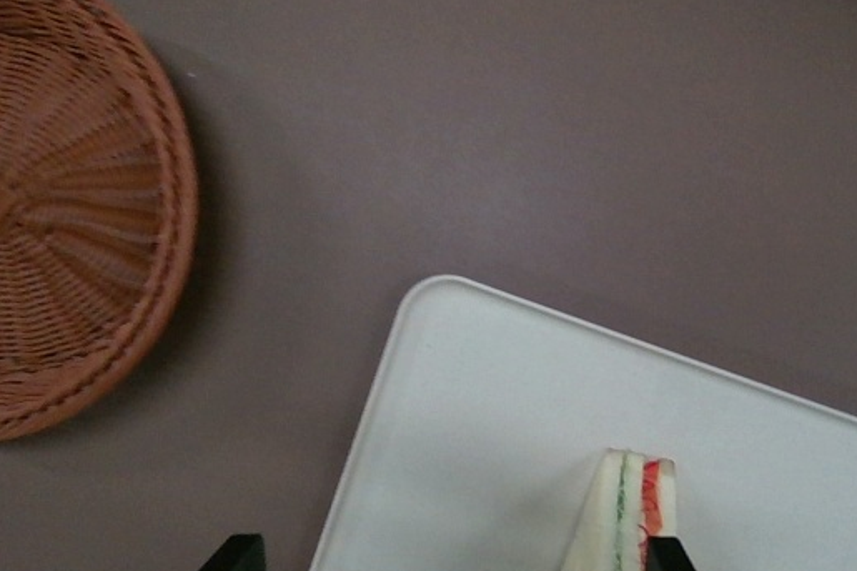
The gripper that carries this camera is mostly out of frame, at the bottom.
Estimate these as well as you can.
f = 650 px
Checking alignment with the basket seen at (84, 180): does the arm go left or right?
A: right
B: left
B
Give the along-axis distance from the fingertip plane to the basket seen at (84, 180).
A: 52.6 centimeters
B: 27.2 centimeters
B
